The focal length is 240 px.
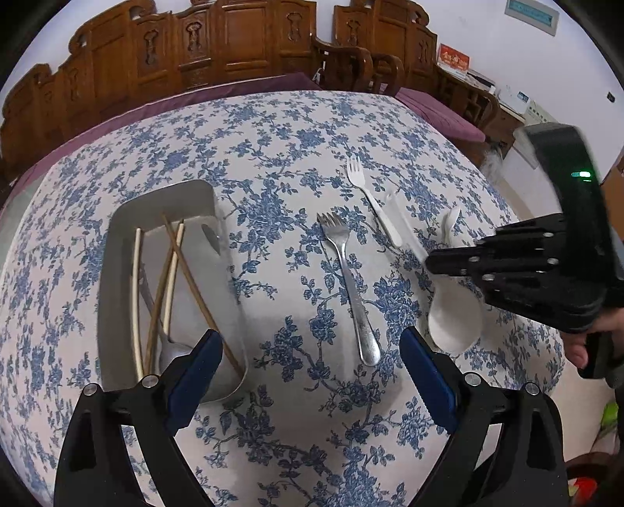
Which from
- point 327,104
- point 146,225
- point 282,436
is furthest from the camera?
point 327,104

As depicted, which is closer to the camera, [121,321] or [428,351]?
[428,351]

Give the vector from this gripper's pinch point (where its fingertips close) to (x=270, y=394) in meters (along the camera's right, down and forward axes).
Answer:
(-0.034, 0.071, 0.044)

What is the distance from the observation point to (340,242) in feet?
0.85

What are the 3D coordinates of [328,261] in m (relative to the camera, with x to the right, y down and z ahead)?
(0.017, -0.005, 0.247)

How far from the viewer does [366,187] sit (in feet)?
1.04

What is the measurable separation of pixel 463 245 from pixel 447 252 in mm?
143

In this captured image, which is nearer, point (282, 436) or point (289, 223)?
point (282, 436)

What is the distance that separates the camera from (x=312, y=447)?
0.15 metres

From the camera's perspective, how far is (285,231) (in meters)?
0.26

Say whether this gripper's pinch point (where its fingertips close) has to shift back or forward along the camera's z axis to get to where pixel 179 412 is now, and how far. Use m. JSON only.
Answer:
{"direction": "back", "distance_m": 0.066}

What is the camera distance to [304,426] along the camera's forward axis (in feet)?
0.54

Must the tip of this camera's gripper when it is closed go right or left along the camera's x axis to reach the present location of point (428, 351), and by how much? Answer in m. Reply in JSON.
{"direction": "right", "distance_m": 0.050}

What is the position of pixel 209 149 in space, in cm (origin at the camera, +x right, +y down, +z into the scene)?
(-16.9, -19.2, 33.9)

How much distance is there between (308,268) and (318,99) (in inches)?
19.04

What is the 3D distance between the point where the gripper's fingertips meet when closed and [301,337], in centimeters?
7.9

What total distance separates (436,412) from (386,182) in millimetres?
322

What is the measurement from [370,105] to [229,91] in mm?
642

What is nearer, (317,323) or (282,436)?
(282,436)

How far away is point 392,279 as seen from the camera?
244 millimetres

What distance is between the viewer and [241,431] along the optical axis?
15.4 centimetres

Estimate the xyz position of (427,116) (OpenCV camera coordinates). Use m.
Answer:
(0.473, -0.612, 0.758)

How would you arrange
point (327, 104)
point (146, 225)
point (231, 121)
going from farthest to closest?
point (327, 104) > point (231, 121) > point (146, 225)

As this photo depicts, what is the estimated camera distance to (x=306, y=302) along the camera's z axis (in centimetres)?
22.1

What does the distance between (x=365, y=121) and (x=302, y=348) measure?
0.47m

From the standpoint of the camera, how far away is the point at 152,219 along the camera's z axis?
0.761 ft

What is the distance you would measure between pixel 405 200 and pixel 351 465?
32.2cm
